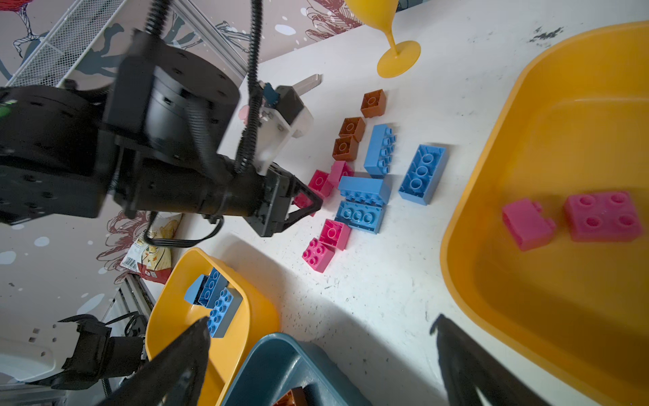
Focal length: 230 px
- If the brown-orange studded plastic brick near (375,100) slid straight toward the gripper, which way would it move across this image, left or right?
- left
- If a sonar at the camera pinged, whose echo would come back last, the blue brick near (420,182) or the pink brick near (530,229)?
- the blue brick
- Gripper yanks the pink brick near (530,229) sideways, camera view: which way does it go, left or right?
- left
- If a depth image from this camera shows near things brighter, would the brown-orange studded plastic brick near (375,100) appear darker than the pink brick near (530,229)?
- yes
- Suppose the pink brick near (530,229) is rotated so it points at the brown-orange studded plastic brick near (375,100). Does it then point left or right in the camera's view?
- left
